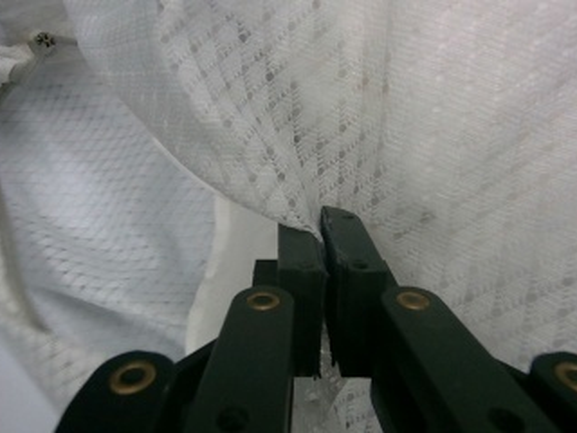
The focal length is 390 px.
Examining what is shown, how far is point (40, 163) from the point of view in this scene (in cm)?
20.6

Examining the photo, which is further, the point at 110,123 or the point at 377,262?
the point at 110,123

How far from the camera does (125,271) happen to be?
0.190 meters

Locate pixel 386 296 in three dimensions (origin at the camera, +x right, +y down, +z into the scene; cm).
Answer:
(1.9, 1.5, 7.5)

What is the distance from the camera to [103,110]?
0.210m

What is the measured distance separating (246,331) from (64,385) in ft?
0.508

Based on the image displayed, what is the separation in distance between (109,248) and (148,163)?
48 mm

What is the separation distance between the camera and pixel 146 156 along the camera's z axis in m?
0.206

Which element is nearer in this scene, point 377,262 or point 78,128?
point 377,262

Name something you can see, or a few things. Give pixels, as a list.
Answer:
- mesh [325, 193]

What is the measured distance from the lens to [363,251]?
0.087 m

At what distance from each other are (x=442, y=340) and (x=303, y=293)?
29mm

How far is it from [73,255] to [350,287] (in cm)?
16.4

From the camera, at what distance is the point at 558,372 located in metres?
0.059

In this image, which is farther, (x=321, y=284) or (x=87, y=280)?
(x=87, y=280)

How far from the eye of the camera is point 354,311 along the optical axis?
80 millimetres

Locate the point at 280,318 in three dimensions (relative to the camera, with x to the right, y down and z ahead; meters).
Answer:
(-0.001, 0.018, 0.069)

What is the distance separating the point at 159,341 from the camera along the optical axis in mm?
179
